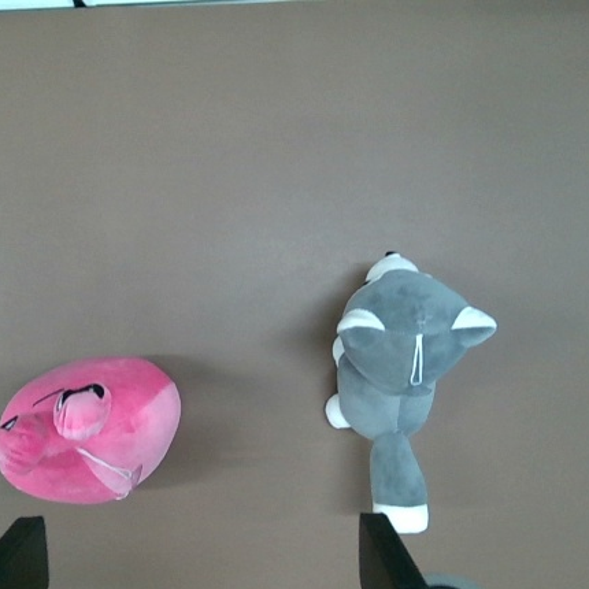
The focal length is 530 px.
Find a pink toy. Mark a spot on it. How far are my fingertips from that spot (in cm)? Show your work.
Where the fingertips would meet: at (203, 523), depth ≈ 16.4 cm
Pink toy: at (85, 432), depth ≈ 43.6 cm
Forward = object depth - fingertip depth = 43.6 - 16.4 = 27.2 cm
Right of the fingertips ≈ -11.5 cm
Down from the fingertips ≈ 2.4 cm
Total distance = sqrt(forward^2 + right^2 + down^2) = sqrt(27.2^2 + (-11.5)^2 + 2.4^2) = 29.6 cm
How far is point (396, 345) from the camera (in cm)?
46.8
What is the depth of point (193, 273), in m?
0.615
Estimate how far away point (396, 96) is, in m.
0.603
